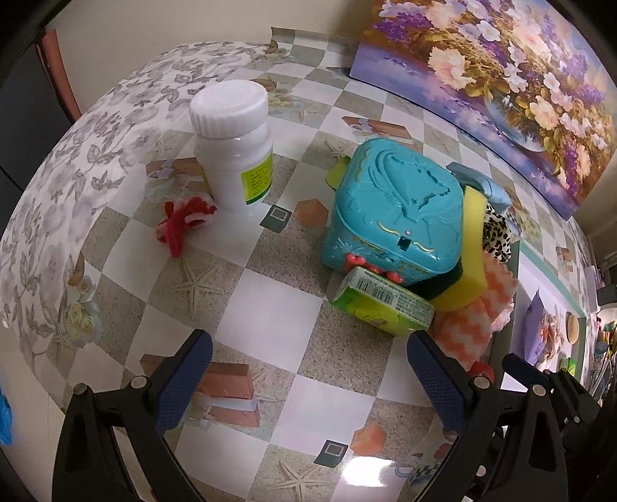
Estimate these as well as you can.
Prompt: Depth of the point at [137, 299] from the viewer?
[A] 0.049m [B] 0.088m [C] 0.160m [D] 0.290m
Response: C

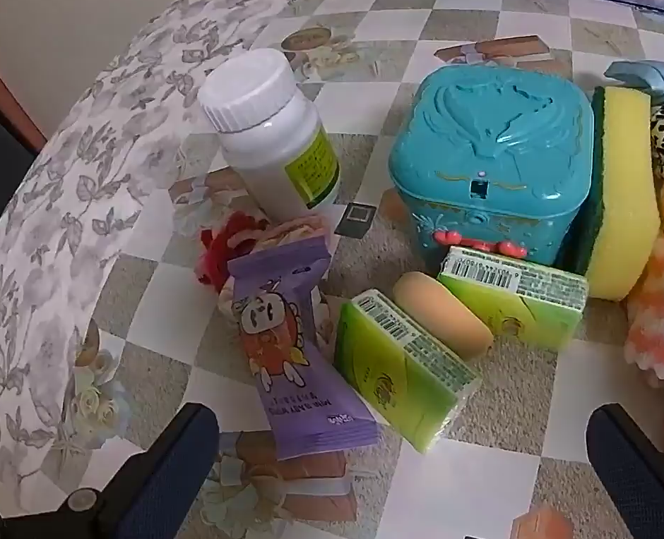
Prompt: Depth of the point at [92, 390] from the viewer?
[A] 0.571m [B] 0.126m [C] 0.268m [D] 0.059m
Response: C

